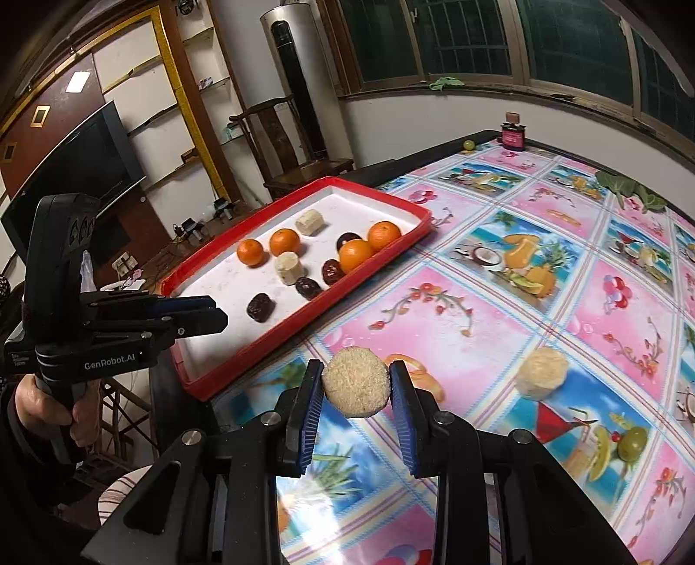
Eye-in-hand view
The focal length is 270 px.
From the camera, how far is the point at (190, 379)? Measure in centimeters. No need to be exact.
Approximately 20 centimeters
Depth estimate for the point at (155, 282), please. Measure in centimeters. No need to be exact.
Approximately 137 centimeters
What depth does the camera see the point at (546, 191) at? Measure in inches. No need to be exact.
Approximately 13 inches
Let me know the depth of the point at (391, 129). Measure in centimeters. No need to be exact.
Approximately 160 centimeters
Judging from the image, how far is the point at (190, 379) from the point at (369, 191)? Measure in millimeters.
Approximately 307 millimeters
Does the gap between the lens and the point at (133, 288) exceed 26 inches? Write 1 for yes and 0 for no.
1
